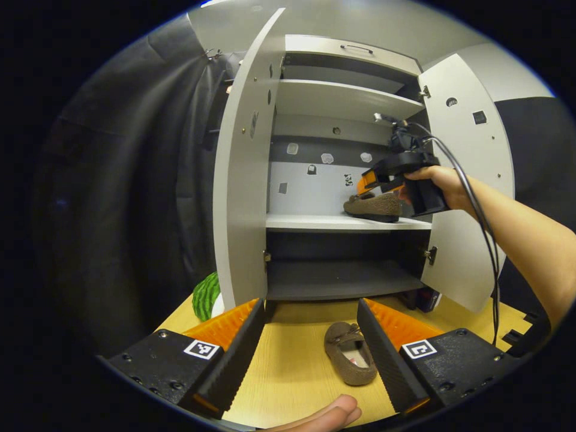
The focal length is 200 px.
Determine whether point <318, 348> is positioned farther from the camera than point <316, 94>. Return a boolean.
=> False
Let me know the depth of point <393, 239>. Report lengths in centimetres.
=> ~67.0 centimetres.
Camera distance of point <437, 289>, in centimetres?
=> ~36.8 centimetres.
Estimate depth: point <446, 260>. Report lengths in centimetres.
=> ~35.7 centimetres.
Estimate how far from the lens point <426, 109> is. Report lengths in centimetres.
=> ~39.9 centimetres.
